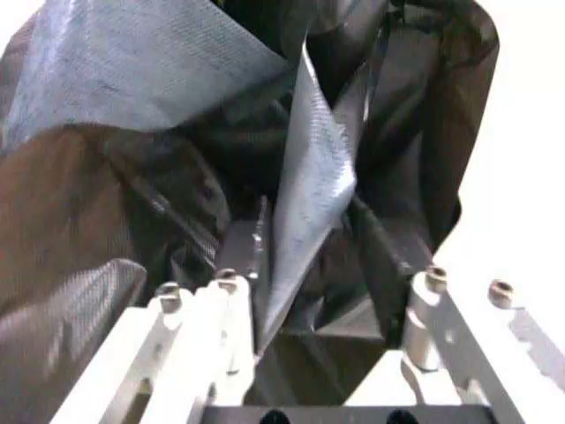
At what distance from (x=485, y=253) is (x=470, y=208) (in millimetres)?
28

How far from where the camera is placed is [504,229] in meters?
0.218

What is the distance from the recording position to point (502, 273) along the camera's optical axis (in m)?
0.217

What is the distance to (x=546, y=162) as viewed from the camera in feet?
0.701

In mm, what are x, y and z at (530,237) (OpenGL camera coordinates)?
(188, -13, -214)

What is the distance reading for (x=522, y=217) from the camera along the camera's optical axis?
216 millimetres

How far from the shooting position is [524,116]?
21.7 cm

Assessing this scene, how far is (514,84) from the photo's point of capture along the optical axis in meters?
0.219

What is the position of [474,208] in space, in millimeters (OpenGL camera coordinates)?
(151, 3, -222)

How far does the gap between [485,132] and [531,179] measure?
42mm

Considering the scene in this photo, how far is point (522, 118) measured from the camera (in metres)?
0.217

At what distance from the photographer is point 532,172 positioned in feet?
0.706

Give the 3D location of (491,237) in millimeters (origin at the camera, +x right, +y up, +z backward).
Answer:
(162, -14, -219)

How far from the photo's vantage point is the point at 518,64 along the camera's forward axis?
0.717 feet
